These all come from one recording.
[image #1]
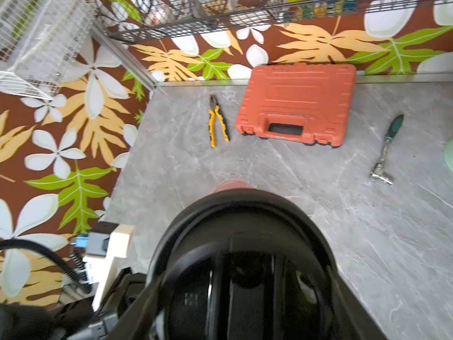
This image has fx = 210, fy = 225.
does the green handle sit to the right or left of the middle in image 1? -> right
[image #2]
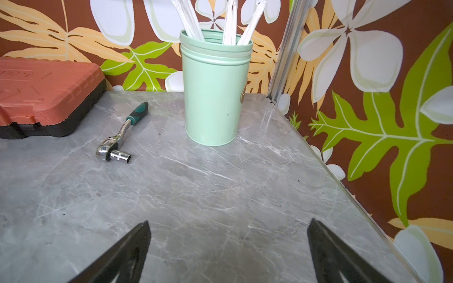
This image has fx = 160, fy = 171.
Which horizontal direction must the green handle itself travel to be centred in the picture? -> right
